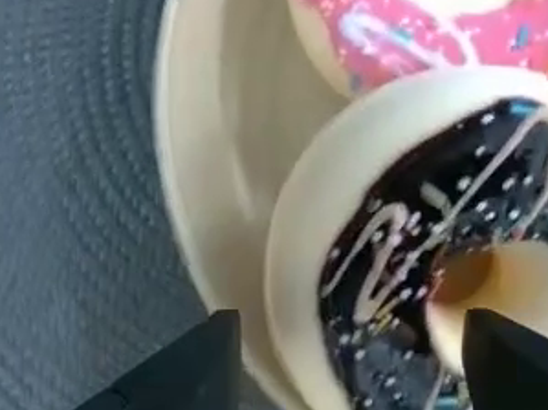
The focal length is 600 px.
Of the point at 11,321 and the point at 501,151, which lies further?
the point at 11,321

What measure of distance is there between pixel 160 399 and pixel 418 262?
0.046 m

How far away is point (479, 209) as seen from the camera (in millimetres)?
92

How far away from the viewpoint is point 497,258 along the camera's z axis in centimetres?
10.5

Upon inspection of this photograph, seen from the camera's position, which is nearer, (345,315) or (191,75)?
(345,315)

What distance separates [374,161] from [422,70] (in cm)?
3.8

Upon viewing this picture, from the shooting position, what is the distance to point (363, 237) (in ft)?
0.305

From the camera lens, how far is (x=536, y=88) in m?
0.096

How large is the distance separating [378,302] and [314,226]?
0.016m

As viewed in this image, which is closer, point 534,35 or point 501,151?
point 501,151

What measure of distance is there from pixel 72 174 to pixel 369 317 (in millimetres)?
99

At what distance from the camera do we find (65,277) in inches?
6.29

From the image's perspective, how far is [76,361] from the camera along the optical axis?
0.157 m

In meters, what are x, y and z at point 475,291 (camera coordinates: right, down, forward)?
(0.037, 0.016, 0.108)

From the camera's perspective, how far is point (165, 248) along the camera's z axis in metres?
0.158

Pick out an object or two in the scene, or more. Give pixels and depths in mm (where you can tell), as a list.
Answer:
- beige plate (206,189): 135 mm
- dark donut (495,262)

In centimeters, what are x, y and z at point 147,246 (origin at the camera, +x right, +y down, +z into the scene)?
(-3.3, 1.1, 15.8)

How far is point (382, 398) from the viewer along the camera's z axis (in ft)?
0.330
